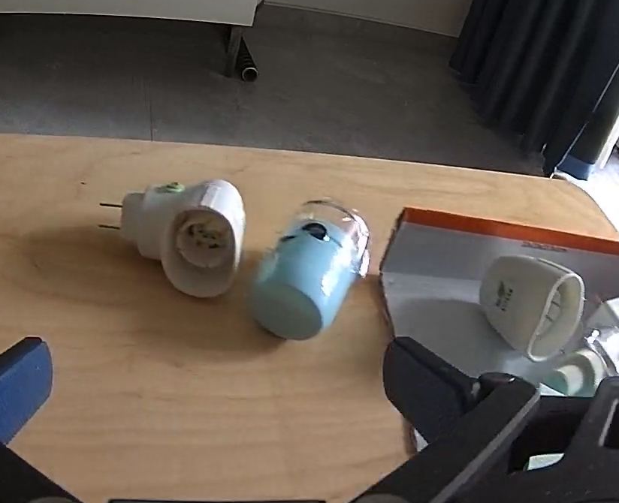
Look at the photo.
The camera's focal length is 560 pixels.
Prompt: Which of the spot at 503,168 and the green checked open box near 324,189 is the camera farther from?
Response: The camera can't see the green checked open box from here.

